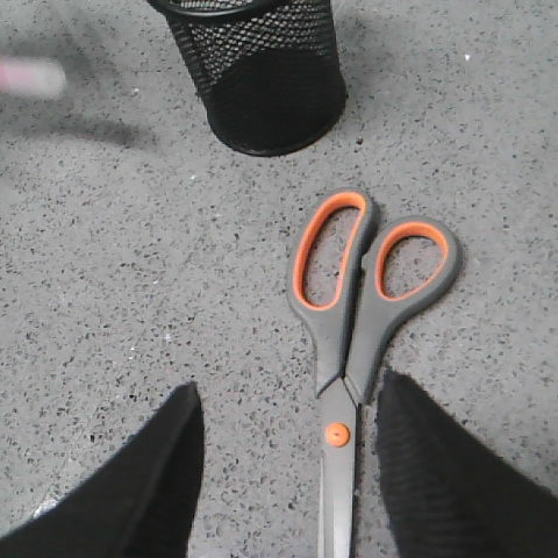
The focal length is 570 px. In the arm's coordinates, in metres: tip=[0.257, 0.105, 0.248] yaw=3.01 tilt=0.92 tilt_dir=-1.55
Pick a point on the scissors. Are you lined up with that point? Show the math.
Scissors: pixel (352, 328)
Spot straight below the gripper: (361, 514)
Gap right in the image ≈ 0.004 m
Gap up in the image ≈ 0.076 m
Image right, in the arm's axes = (cos(yaw), sin(yaw)) = (cos(3.01), sin(3.01)) = (-0.991, 0.131)
Image up, in the arm's axes = (-sin(yaw), cos(yaw)) = (-0.131, -0.991)
Move = gap right × image right + gap up × image up = 0.004 × (-0.991, 0.131) + 0.076 × (-0.131, -0.991) = (-0.014, -0.075) m
Goal = tip + move = (0.257, 0.105) + (-0.014, -0.075) = (0.243, 0.030) m
Length of the move = √((-0.014)² + (-0.075)²) = 0.076 m
Lined up (within 0.02 m)? 0.076 ≥ 0.02, so no
